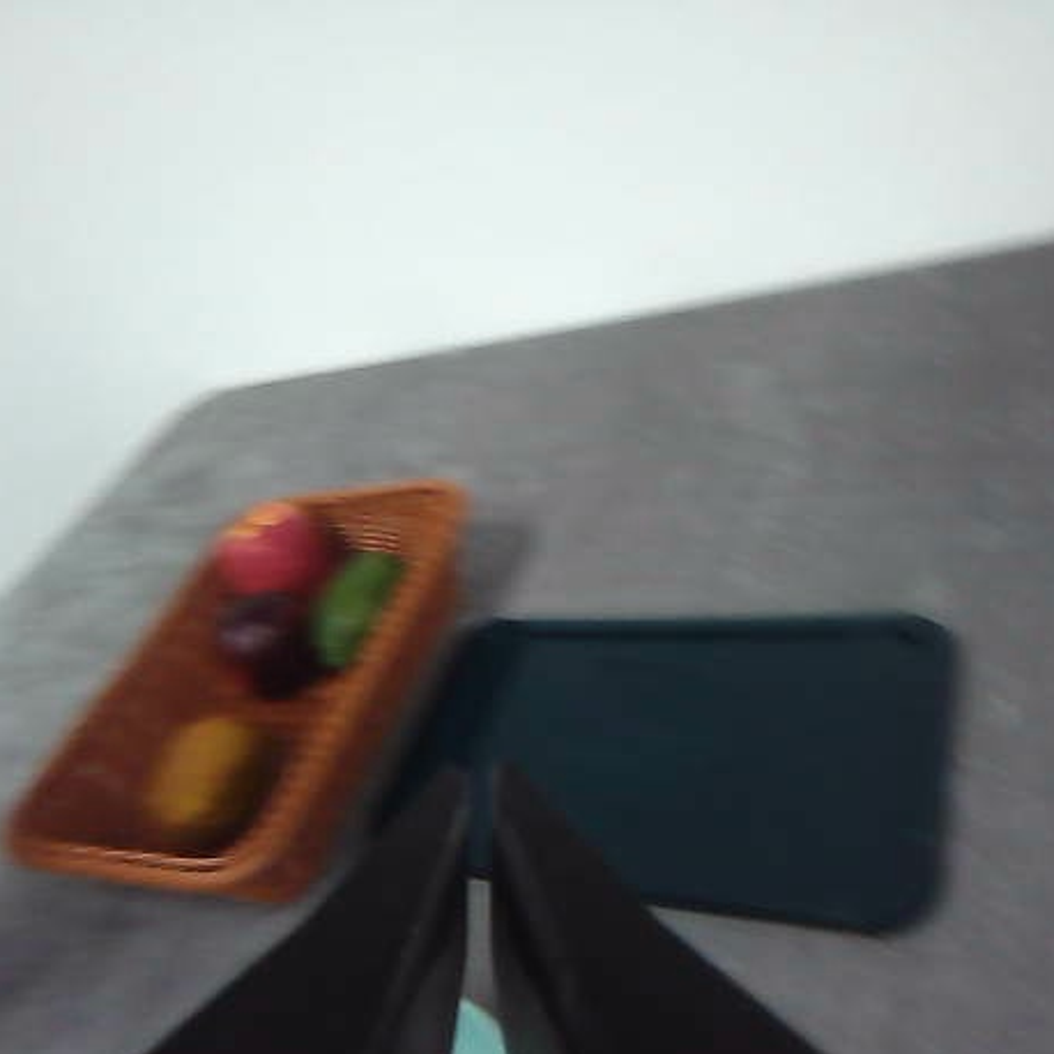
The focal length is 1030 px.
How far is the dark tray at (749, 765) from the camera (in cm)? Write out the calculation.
Physical size ≈ 26.4 cm
Edge pixels: (415, 740), (943, 777)
Size in the image = √((943 - 415)² + (777 - 740)²) = 529 px
Depth = focal length × physical size / size in the image = 1030 × 26.4 / 529 = 51.4 cm
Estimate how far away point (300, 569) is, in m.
0.648
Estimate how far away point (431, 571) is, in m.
0.588
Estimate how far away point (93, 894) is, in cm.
58.0
